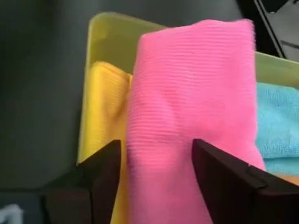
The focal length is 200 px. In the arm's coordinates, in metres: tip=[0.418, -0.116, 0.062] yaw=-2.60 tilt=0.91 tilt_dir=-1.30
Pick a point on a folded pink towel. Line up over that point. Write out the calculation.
Folded pink towel: pixel (185, 106)
Spot straight below the gripper: (156, 147)
Offset right in the picture ≈ 0.012 m
Offset up in the picture ≈ 0.021 m
Picture right, in the arm's axes = (cos(yaw), sin(yaw)) = (cos(-2.60), sin(-2.60)) = (-0.857, -0.516)
Picture up, in the arm's axes = (-sin(yaw), cos(yaw)) = (0.516, -0.857)
Move = offset right * picture right + offset up * picture up = 0.012 * (-0.857, -0.516) + 0.021 * (0.516, -0.857) = (0.001, -0.024) m
Goal = tip + move = (0.418, -0.116) + (0.001, -0.024) = (0.419, -0.140) m
Distance to move = sqrt(0.001^2 + (-0.024)^2) = 0.024 m
Lined up to begin with (within 0.02 m)? 0.024 >= 0.02, so no
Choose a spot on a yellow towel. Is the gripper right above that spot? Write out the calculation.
Yellow towel: pixel (103, 93)
Spot straight below the gripper: (156, 147)
Offset right in the picture ≈ -0.029 m
Offset up in the picture ≈ 0.037 m
Picture right, in the arm's axes = (cos(yaw), sin(yaw)) = (cos(-2.60), sin(-2.60)) = (-0.857, -0.516)
Picture up, in the arm's axes = (-sin(yaw), cos(yaw)) = (0.516, -0.857)
Move = offset right * picture right + offset up * picture up = -0.029 * (-0.857, -0.516) + 0.037 * (0.516, -0.857) = (0.044, -0.017) m
Goal = tip + move = (0.418, -0.116) + (0.044, -0.017) = (0.462, -0.133) m
Distance to move = sqrt(0.044^2 + (-0.017)^2) = 0.047 m
Lined up (within 0.02 m)? 0.047 >= 0.02, so no
